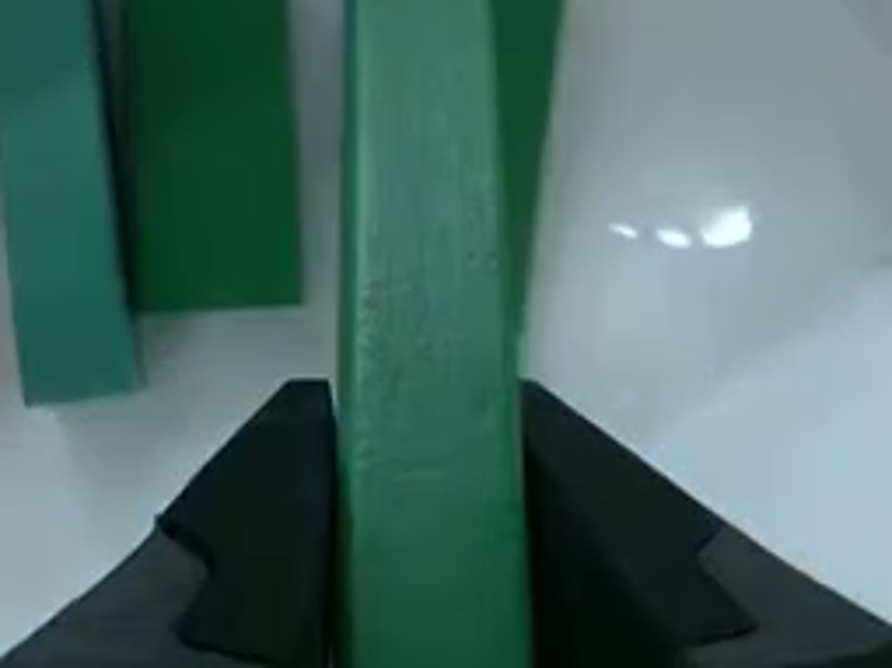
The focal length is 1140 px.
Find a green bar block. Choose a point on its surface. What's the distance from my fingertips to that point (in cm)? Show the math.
Where the fingertips would meet: at (413, 442), depth ≈ 11.0 cm
Green bar block: at (435, 613), depth ≈ 7.9 cm
Forward = object depth − fingertip depth = 7.9 − 11.0 = -3.1 cm
Right of the fingertips ≈ -0.1 cm
Down from the fingertips ≈ 0.7 cm
Distance = √(forward² + right² + down²) = √((-3.1)² + (-0.1)² + 0.7²) = 3.2 cm
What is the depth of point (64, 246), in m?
0.152
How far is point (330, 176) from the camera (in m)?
0.174
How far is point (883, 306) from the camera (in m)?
0.177
